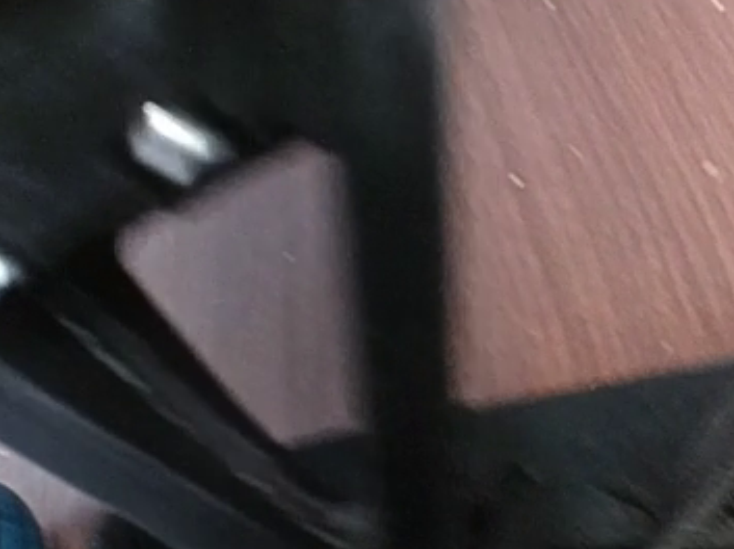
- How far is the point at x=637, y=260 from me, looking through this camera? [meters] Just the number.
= 0.172
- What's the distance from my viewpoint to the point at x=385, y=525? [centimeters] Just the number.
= 7.0
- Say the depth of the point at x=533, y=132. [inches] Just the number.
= 8.4
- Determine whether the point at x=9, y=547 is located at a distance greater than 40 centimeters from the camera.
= no
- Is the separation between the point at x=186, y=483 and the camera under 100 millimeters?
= yes
